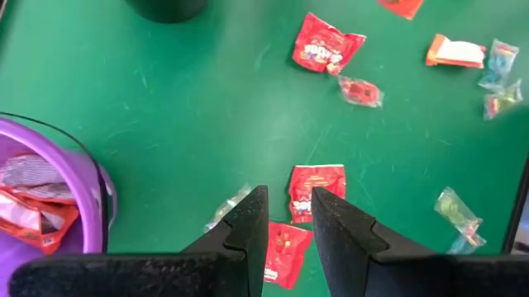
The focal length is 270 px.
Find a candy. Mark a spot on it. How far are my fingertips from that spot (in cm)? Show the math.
Where the fingertips would meet: at (291, 197), depth ≈ 11.0 cm
Candy: at (326, 48), depth ≈ 33.1 cm
Ahead = object depth − fingertip depth = 33.1 − 11.0 = 22.1 cm
Right of the fingertips ≈ 6.3 cm
Down from the fingertips ≈ -14.7 cm
Straight-line distance = √(ahead² + right² + down²) = √(22.1² + 6.3² + (-14.7)²) = 27.3 cm
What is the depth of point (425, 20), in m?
0.373
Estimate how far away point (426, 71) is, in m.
0.376
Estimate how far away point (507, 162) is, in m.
0.407
